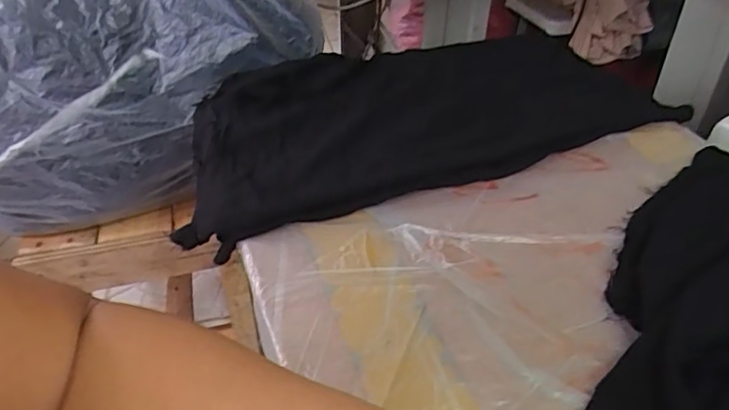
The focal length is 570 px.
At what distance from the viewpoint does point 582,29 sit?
1.238 metres

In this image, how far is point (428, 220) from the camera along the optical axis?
1.640 ft

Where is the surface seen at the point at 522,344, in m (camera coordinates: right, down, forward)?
(0.113, 0.099, 0.404)

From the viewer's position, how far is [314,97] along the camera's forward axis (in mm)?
653

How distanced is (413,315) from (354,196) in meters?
0.131

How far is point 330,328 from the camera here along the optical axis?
413 mm

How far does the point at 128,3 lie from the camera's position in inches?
26.73

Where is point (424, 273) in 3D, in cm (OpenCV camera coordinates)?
(4.8, 5.5, 45.3)

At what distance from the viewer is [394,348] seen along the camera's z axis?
0.401 m

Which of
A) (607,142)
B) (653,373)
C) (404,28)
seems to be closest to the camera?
(653,373)

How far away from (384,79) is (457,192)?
187 mm

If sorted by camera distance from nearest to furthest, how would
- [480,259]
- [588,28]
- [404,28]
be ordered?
1. [480,259]
2. [588,28]
3. [404,28]

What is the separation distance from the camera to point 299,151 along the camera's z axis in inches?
22.61

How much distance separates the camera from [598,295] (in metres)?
0.442

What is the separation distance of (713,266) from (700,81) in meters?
0.756

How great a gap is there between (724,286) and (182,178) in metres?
0.629

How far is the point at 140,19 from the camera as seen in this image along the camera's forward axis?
2.238 feet

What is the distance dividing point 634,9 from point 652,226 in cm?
91.1

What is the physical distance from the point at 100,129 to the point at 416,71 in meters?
0.389

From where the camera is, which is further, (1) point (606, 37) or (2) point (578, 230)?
(1) point (606, 37)

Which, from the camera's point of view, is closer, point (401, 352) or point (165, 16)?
point (401, 352)

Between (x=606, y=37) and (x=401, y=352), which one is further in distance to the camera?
(x=606, y=37)

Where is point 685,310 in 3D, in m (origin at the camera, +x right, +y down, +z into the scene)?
(0.212, 0.070, 0.374)
